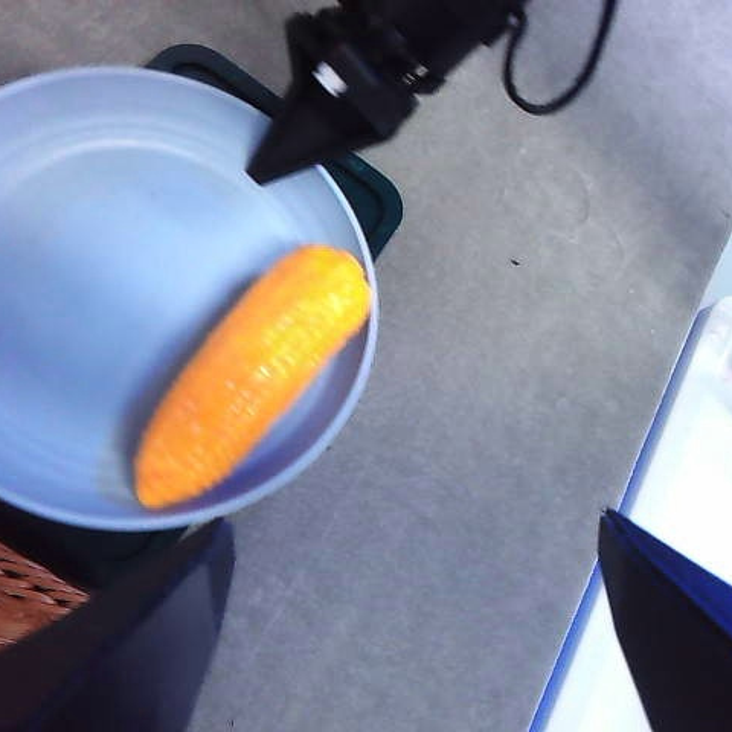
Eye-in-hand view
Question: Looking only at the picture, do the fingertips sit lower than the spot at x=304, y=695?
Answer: no

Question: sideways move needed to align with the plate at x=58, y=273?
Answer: 0.158 m left

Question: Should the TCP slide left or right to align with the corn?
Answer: left

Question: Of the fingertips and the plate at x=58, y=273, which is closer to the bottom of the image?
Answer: the fingertips

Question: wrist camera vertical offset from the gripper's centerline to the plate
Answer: 0.003 m up

